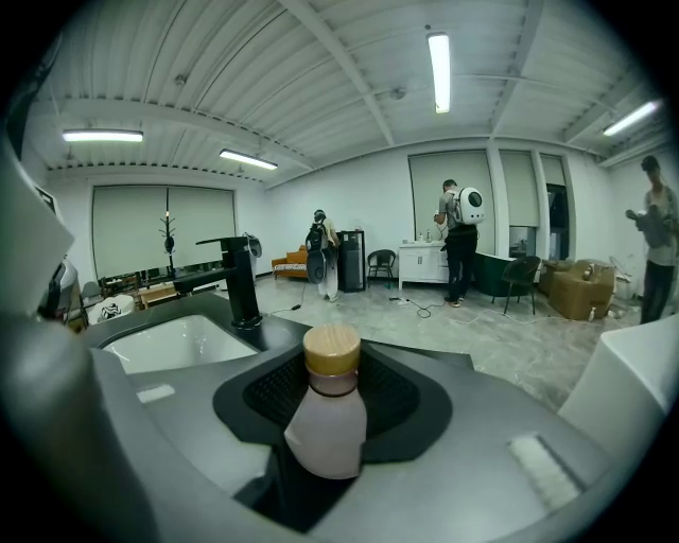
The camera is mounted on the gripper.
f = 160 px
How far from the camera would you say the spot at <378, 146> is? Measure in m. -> Approximately 2.652 meters.
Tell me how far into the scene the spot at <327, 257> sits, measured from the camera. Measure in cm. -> Approximately 219.9 centimeters.
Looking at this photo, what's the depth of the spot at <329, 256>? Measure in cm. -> Approximately 221.4 centimeters.
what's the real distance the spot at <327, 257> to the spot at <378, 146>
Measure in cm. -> Approximately 244.0 centimeters.
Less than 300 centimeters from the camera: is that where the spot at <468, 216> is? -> Yes.
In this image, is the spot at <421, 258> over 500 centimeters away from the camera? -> No.
